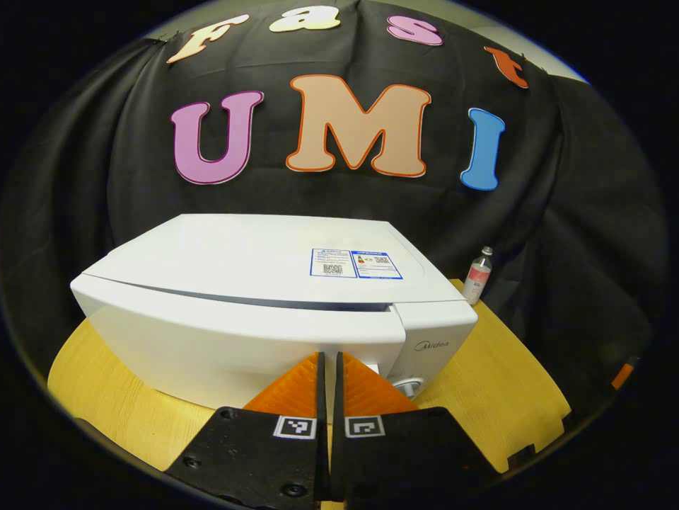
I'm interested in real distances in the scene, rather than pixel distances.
need distance the spot at (328, 173) to the spot at (416, 173) Answer: 0.220 meters
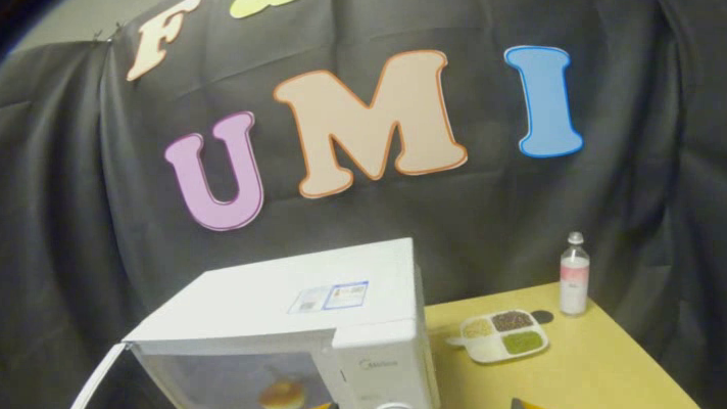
need distance the spot at (612, 293) to the spot at (479, 384) Answer: 0.550 meters
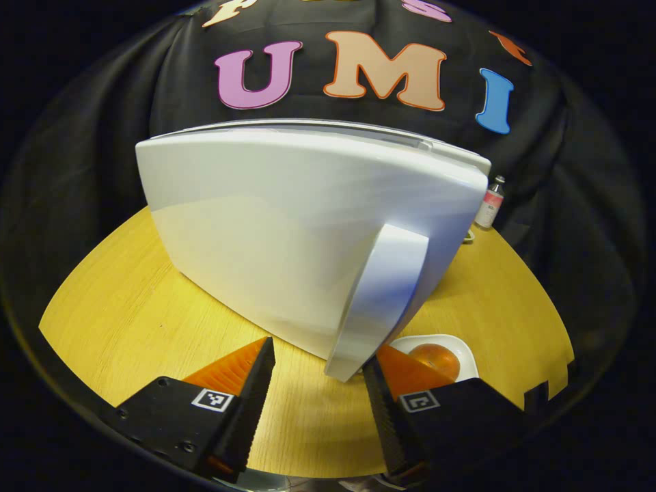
need distance the spot at (198, 178) to the spot at (208, 380) Answer: 0.136 meters
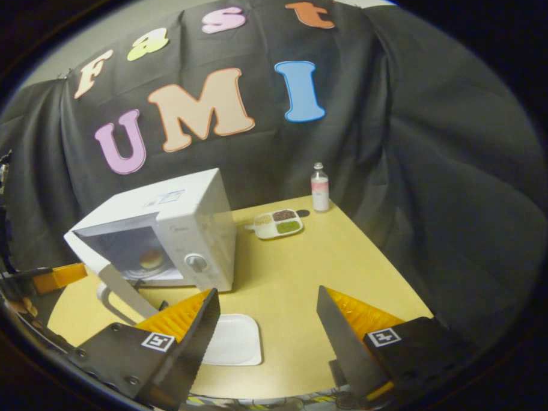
need distance the spot at (293, 254) to the spot at (125, 157) Answer: 0.793 meters
